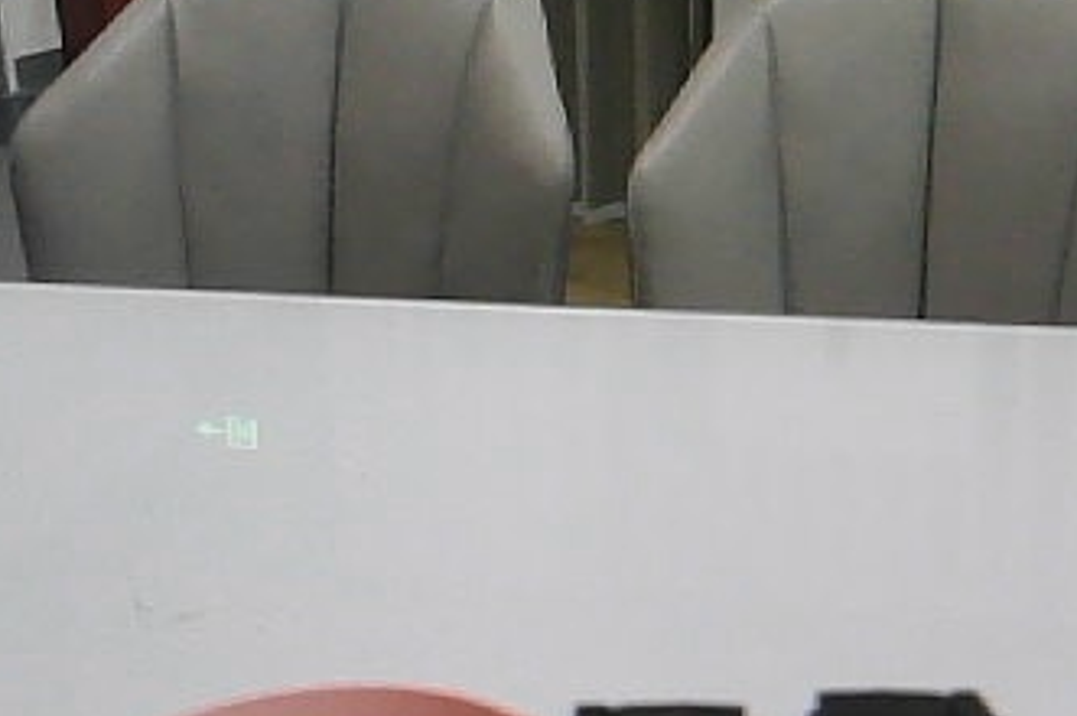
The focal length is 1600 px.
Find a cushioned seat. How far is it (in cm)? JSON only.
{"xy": [330, 112], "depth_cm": 143.1}
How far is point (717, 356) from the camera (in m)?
0.858
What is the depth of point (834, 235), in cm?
134.3
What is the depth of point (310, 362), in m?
0.843
